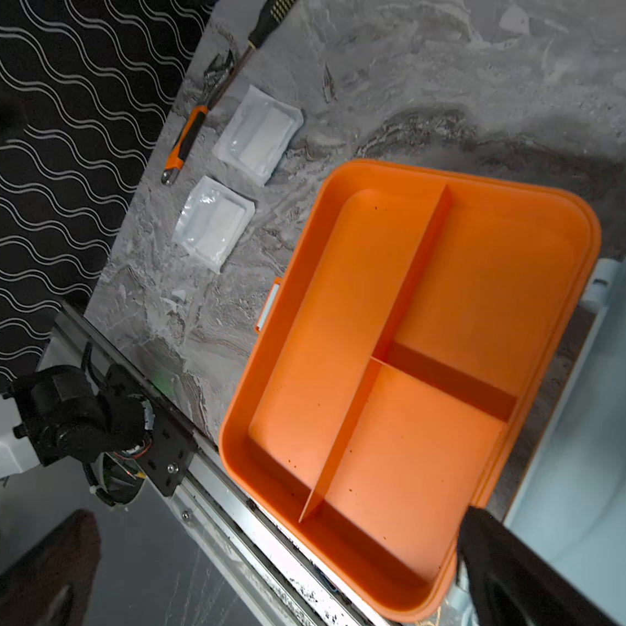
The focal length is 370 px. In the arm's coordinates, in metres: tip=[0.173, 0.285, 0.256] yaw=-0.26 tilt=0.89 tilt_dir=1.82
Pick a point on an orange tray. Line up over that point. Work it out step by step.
Orange tray: at (440, 268)
Going straight down, the gripper lands at: (412, 480)
Gap right in the image: about 0.028 m
Gap up in the image: about 0.116 m
Image right, in the arm's axes = (cos(yaw), sin(yaw)) = (cos(-0.26), sin(-0.26)) = (0.966, -0.257)
Image up, in the arm's axes = (-sin(yaw), cos(yaw)) = (0.257, 0.966)
Move = gap right * image right + gap up * image up = 0.028 * (0.966, -0.257) + 0.116 * (0.257, 0.966) = (0.057, 0.105) m
Target = tip + move = (0.173, 0.285) + (0.057, 0.105) = (0.230, 0.390) m
Distance to move = sqrt(0.057^2 + 0.105^2) = 0.119 m
Lined up already (within 0.02 m)? 0.119 >= 0.02, so no
